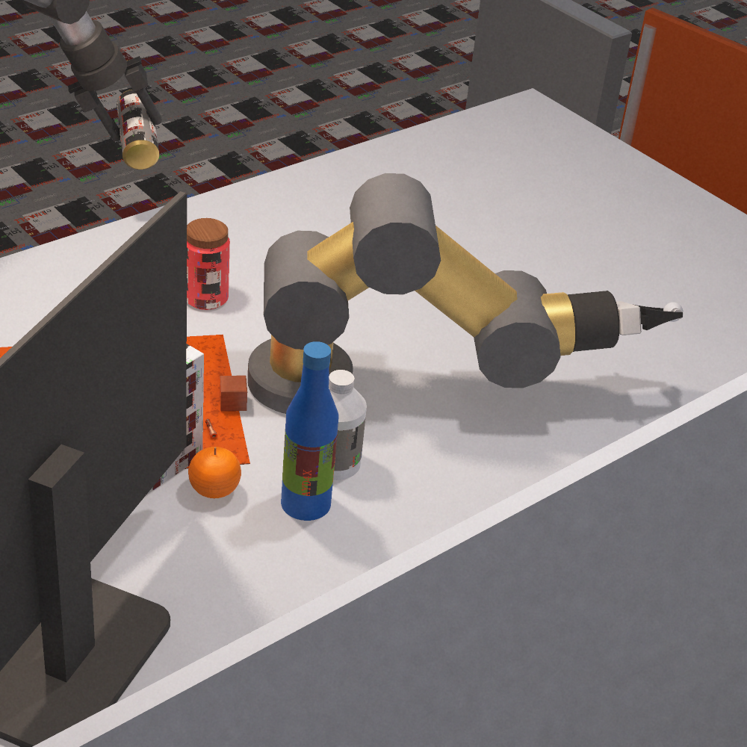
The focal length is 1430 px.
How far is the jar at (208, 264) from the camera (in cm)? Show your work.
Real size ≈ 12.7 cm
Endpoints: (208, 218), (208, 309)
Size in the image = 309 - 218 = 91 px
Depth = focal length × real size / size in the image = 1430 × 12.7 / 91 = 199.6 cm
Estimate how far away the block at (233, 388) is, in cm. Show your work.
Real size ≈ 4.4 cm
Endpoints: (233, 376), (233, 410)
Size in the image = 410 - 376 = 34 px
Depth = focal length × real size / size in the image = 1430 × 4.4 / 34 = 185.1 cm
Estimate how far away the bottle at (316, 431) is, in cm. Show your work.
Real size ≈ 5.8 cm
Endpoints: (285, 428), (337, 433)
Size in the image = √((337 - 285)² + (433 - 428)²) = 52 px
Depth = focal length × real size / size in the image = 1430 × 5.8 / 52 = 159.5 cm
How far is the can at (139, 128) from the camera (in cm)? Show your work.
Real size ≈ 5.2 cm
Endpoints: (119, 131), (155, 127)
Size in the image = √((155 - 119)² + (131 - 127)²) = 36 px
Depth = focal length × real size / size in the image = 1430 × 5.2 / 36 = 206.6 cm
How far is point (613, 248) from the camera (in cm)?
221.8
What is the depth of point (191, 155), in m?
3.983
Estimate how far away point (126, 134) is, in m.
2.077
